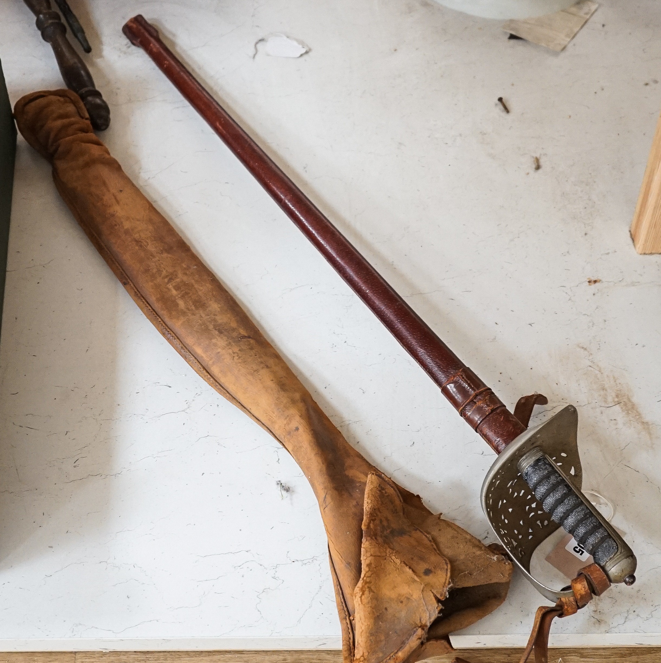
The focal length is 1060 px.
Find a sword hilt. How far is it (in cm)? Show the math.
Position in the image: (576, 516)
Endpoints: (524, 456), (633, 582)
Size in the image = √((633 - 524)² + (582 - 456)²) = 167 px
True size ≈ 15.0 cm
Distance from the camera = focal length × true size / size in the image = 1060 × 15.0 / 167 = 95.2 cm
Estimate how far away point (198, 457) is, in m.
1.13
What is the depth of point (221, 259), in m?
1.27
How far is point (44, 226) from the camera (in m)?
1.30
